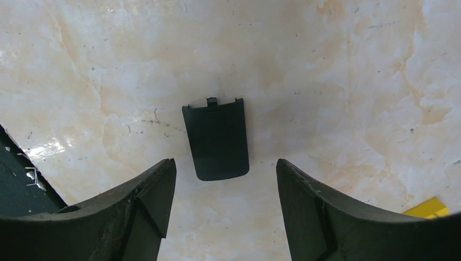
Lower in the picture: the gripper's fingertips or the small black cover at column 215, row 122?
the gripper's fingertips
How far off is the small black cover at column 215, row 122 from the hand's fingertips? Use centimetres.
2.7
